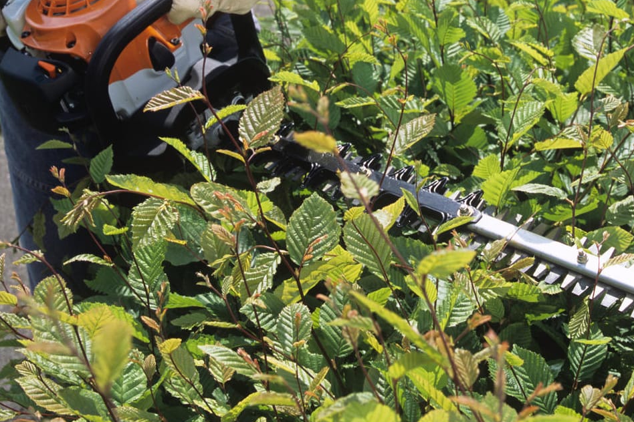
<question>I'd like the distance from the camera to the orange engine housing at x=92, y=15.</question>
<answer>1.39 m.</answer>
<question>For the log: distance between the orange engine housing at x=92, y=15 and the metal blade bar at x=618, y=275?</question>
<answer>0.72 m.</answer>
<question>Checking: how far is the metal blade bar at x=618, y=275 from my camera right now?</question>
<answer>1.13 m.</answer>
